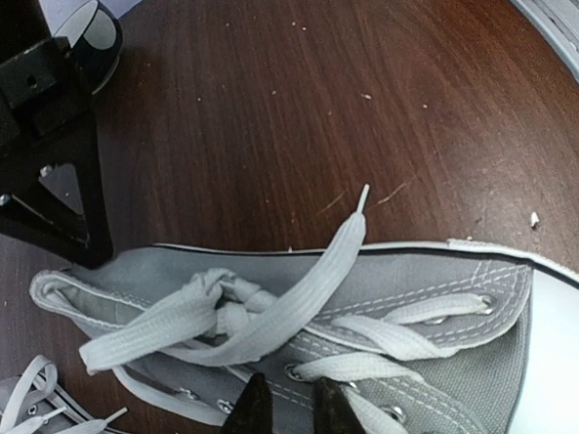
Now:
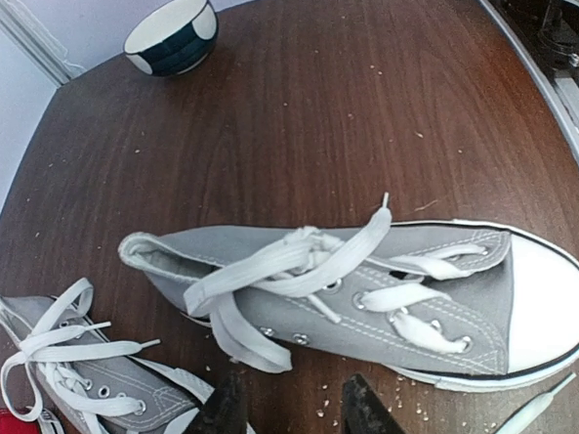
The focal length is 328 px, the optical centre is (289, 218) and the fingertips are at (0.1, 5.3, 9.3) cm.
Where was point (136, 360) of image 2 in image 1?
out of view
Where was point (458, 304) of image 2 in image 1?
[433, 389]
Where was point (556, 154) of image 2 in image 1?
[553, 84]
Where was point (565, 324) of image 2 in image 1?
out of view
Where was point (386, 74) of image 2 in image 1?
[311, 28]
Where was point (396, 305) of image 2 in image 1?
[343, 378]
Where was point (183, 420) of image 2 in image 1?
out of view
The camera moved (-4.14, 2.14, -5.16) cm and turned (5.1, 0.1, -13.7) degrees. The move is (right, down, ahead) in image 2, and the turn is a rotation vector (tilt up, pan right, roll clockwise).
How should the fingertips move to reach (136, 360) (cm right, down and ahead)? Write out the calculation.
Match in image 1: out of view, so can't triangulate
Depth by eye ≈ 18.6 cm
Right of the camera ≈ -10.1 cm
Down from the camera ≈ 9.3 cm
From the fingertips = (right, down, depth) - fingertips = (-10.1, 9.3, 18.6) - (0.1, 5.3, 9.3) = (-10.2, 4.0, 9.3) cm
Would the fingertips close on that exact spot? no
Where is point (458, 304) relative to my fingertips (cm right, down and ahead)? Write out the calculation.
Match in image 1: (433, 389)
Lens distortion: noticeable, but triangulation still works here
Corrected for the turn = (433, 389) rotated by (-5.1, -0.1, 13.7) degrees = (390, 459)
Shift in y = 459 - 304 = 155 px
Pixels from centre = 459 - 218 = 241 px
Depth = (focal length × move down - pixels from centre × move ahead) / shift = (328 × 2.14 - 241 × (-5.16)) / 155 = (701.92 - (-1243.56)) / 155 = 1945.48 / 155 = 12.6 cm
Right of the camera ≈ 7.3 cm
Down from the camera ≈ 3.7 cm
From the fingertips = (right, down, depth) - fingertips = (7.3, 3.7, 12.6) - (0.1, 5.3, 9.3) = (7.2, -1.6, 3.3) cm
Would the fingertips close on that exact spot? no
